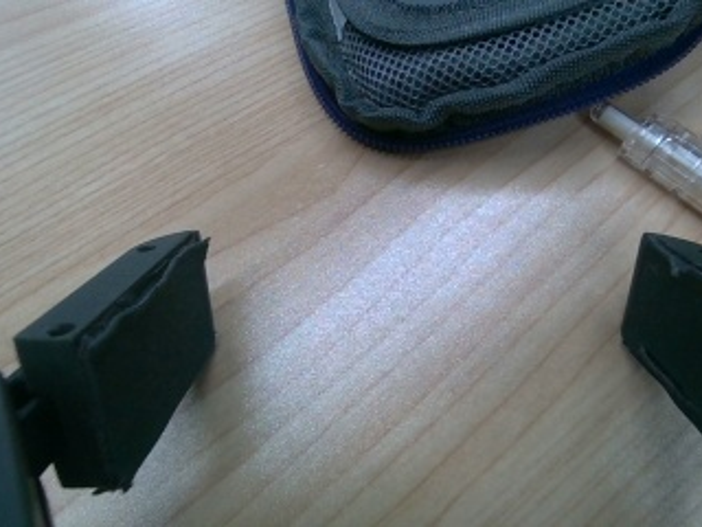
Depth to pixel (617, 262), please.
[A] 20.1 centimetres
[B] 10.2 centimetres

B

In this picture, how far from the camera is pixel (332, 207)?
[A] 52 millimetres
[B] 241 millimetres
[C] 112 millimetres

C

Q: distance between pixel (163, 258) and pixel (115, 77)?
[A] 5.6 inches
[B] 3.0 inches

B

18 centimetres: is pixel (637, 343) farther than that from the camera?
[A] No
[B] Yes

A

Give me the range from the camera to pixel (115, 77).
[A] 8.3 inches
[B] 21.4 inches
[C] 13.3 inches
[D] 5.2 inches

D

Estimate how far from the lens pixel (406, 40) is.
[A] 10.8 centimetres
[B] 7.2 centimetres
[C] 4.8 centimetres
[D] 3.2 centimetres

A

